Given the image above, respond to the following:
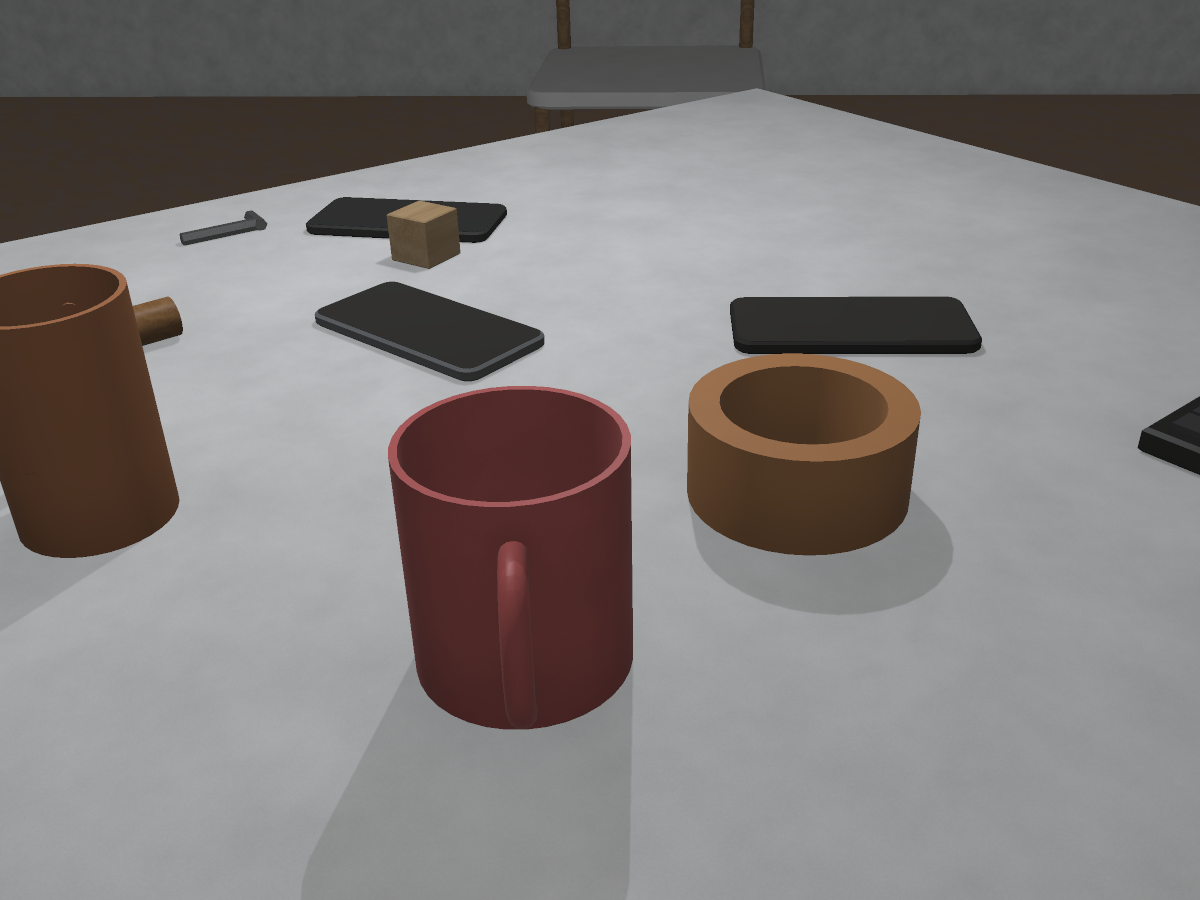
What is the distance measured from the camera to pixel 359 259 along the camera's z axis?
83.6 cm

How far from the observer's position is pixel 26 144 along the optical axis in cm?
362.3

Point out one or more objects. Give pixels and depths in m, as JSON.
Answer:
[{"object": "mug", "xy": [78, 414], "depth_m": 0.490}]

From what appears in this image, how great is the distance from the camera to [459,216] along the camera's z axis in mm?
887

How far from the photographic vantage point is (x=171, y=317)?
2.327 feet

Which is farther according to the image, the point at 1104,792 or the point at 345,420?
the point at 345,420

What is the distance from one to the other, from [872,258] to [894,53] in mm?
3342

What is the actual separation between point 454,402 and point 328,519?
138mm

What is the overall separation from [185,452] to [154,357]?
128 millimetres

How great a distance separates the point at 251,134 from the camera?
3.66 m

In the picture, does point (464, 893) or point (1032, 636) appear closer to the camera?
point (464, 893)

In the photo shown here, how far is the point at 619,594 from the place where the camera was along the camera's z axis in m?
0.42

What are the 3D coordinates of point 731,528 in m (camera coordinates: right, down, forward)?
(0.059, 0.035, 0.518)

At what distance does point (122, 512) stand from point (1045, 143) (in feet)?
11.00

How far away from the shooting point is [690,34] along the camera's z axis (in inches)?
152.34

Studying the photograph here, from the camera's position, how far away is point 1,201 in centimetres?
312.9

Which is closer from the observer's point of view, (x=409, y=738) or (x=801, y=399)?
(x=409, y=738)

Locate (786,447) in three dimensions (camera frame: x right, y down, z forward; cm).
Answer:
(8.0, -0.1, 49.6)
